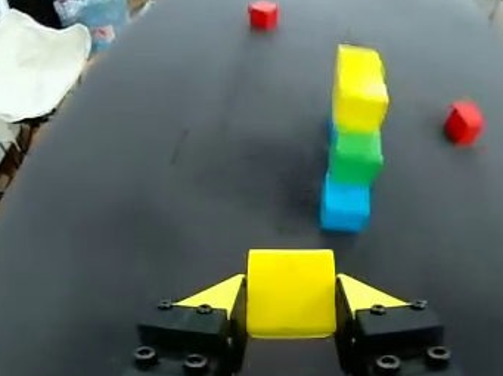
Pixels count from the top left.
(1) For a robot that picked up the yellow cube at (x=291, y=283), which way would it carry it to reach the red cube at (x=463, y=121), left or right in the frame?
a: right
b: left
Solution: a
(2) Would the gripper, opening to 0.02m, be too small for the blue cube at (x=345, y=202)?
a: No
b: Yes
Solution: b
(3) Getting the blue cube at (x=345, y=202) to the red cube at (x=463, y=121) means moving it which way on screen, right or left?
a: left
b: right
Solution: b
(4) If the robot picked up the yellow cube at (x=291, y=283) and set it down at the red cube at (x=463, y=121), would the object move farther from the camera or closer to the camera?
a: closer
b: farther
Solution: b
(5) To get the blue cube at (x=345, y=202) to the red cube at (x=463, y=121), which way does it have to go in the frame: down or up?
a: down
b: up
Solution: b
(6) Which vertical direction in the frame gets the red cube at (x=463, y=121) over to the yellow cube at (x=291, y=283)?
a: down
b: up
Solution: a
